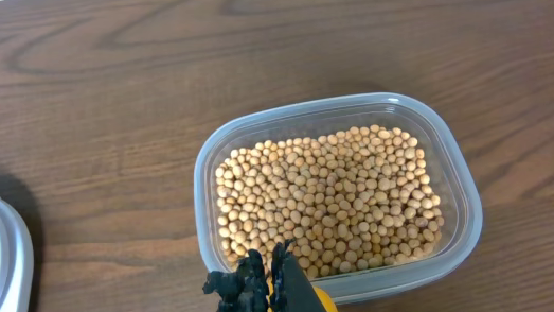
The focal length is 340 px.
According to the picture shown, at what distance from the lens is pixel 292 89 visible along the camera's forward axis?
322 millimetres

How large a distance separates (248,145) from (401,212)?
10.7 centimetres

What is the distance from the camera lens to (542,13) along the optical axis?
1.128 ft

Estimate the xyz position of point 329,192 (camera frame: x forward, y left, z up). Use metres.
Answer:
(0.220, -0.033, -0.023)

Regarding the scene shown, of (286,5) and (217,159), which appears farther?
(286,5)

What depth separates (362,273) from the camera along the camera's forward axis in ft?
0.606

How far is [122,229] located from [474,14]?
0.384m

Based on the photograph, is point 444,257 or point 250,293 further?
point 444,257

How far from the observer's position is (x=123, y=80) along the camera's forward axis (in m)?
0.337

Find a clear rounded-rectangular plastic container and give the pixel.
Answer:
[315,117]

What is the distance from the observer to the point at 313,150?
0.781ft

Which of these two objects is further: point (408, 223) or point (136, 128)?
point (136, 128)

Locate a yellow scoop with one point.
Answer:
(329, 305)

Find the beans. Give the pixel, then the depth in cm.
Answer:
[331,198], 21.9 cm

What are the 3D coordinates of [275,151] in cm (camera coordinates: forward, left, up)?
(23.7, 0.1, 0.3)

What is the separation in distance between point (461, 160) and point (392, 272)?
0.261ft

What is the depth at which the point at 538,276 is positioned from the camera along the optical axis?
246mm

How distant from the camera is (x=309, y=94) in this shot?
318 mm

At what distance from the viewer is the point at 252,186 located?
223mm

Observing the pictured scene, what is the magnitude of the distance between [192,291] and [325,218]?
0.118 metres
